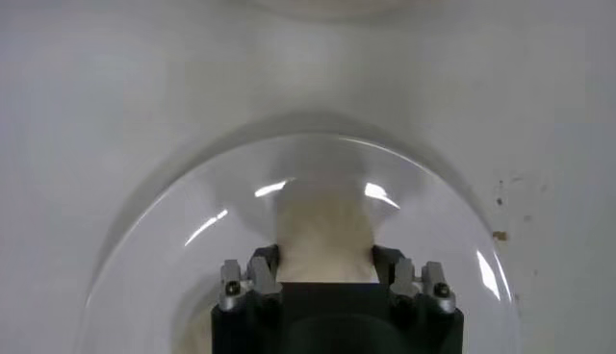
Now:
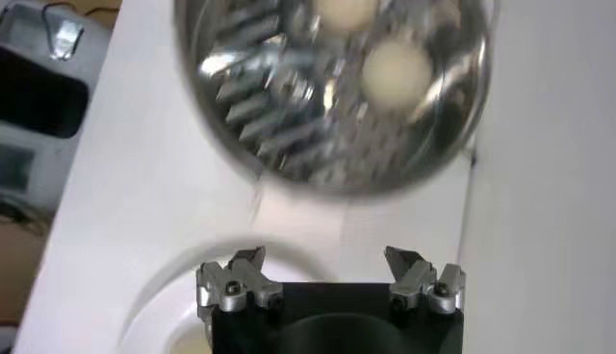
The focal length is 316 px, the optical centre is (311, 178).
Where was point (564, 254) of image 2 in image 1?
out of view
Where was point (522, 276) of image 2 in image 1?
out of view
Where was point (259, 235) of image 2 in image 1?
[287, 121]
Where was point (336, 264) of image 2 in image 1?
[432, 147]
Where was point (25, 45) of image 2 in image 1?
out of view
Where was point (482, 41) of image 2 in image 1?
out of view
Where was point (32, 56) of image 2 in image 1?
out of view
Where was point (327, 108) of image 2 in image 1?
out of view
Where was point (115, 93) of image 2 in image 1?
out of view
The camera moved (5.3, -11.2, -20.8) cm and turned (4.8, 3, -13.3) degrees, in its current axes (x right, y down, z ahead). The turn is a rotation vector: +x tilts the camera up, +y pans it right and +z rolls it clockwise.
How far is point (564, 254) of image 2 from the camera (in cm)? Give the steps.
Match in image 1: out of view, so can't triangulate
Depth ≈ 52.0 cm
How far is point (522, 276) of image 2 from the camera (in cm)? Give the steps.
Match in image 1: out of view, so can't triangulate
Depth ≈ 50.2 cm
